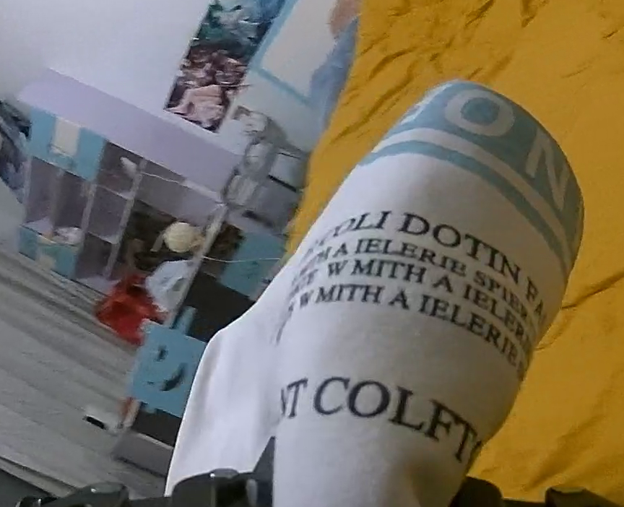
By my estimate, pixel 173,162 is 8 feet from the camera.
Pixel 193,50 sits deeper in the scene than pixel 573,442, by 6 feet.
Measured from the camera, pixel 50,460 is 8 feet away.
Between pixel 184,82 and pixel 184,357, the distance is 4 feet.
The camera depth at pixel 49,101 is 7 feet.
The range from the camera to pixel 184,82 is 8 feet.
In this image, the depth of pixel 184,357 is roughly 7 feet.
